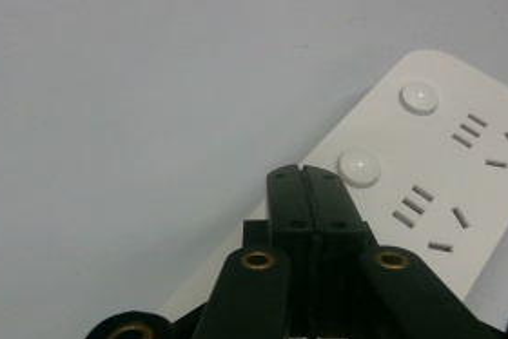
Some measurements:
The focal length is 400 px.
Q: Edge to edge, how wide is the round white button located at (418,93)?
A: Maybe 1.4 cm.
Q: Let me know the depth of the round white button located at (418,93).
A: Close to 15.1 cm.
